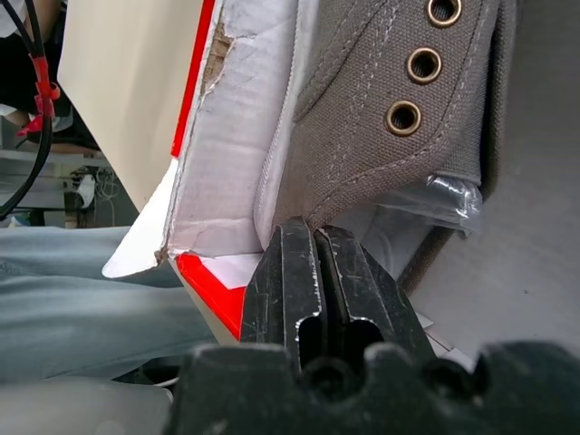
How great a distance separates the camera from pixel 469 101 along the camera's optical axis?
0.256 ft

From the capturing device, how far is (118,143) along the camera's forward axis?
400mm

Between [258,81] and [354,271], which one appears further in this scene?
[258,81]

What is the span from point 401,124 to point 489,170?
38 mm

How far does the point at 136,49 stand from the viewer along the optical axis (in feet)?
1.167

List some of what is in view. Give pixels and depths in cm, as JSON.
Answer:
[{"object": "grey shoe", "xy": [381, 136], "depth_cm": 8.2}]

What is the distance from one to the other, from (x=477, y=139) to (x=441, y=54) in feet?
0.089

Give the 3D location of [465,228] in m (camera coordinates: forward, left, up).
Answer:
(0.114, -0.057, -0.004)

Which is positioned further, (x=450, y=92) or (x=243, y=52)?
(x=243, y=52)

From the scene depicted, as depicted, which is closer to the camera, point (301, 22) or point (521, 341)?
point (521, 341)

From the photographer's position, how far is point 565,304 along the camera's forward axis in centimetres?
10.2

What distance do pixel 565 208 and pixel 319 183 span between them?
71mm

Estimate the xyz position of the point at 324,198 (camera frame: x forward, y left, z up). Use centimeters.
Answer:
(9.1, -1.0, 0.5)

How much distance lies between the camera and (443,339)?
0.127 m

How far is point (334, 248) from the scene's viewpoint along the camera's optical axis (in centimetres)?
7.8

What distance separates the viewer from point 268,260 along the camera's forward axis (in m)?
0.076

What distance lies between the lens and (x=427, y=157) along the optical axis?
0.258ft

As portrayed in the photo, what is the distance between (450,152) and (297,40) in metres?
0.067
